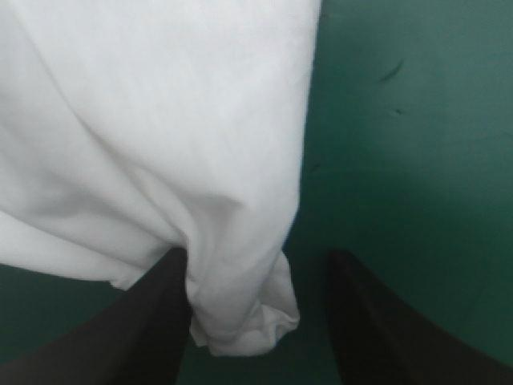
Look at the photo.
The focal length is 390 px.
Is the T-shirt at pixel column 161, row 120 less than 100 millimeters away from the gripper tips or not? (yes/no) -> yes
